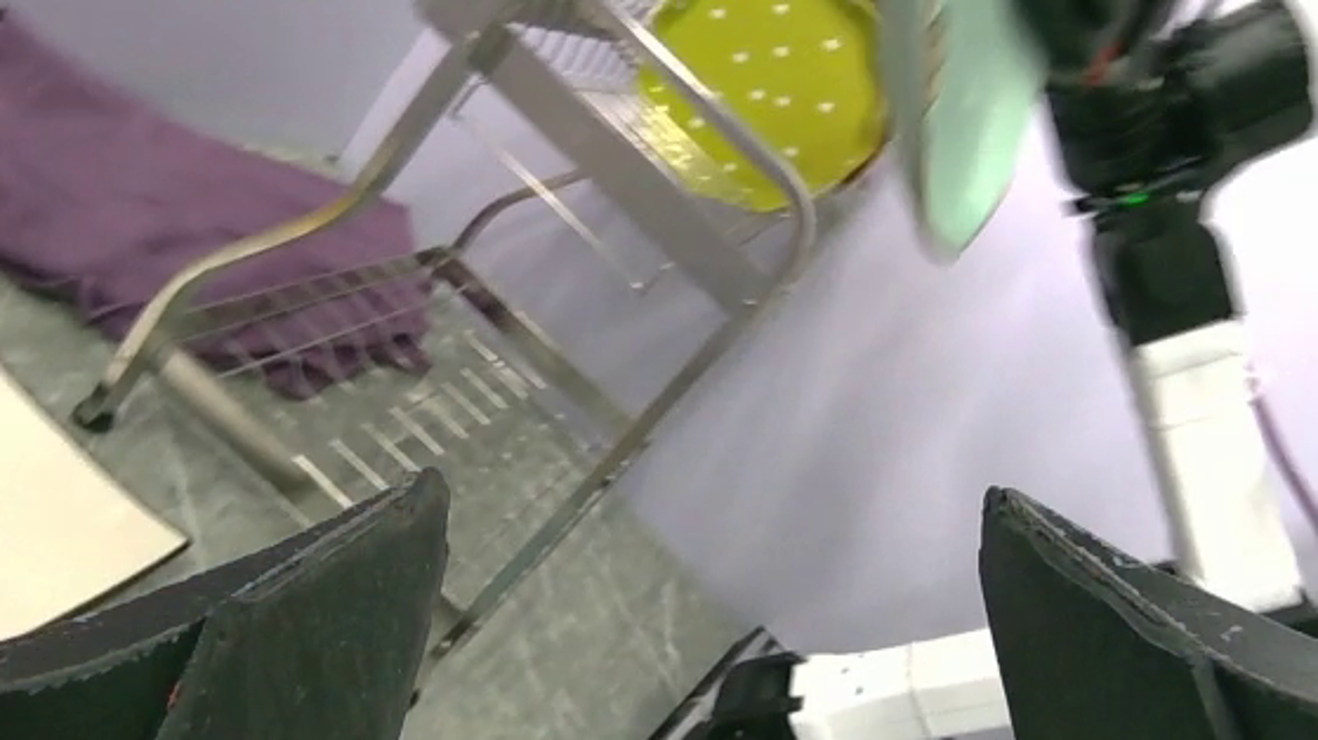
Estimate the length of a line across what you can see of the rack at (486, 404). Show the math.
Actual span ~ 21.1 cm
Edge pixels: (345, 191), (643, 448)
Apparent span = sqrt((643 - 345)**2 + (448 - 191)**2) = 394 px
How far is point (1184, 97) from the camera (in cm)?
45.1
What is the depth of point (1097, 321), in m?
0.81
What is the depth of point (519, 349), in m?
0.91
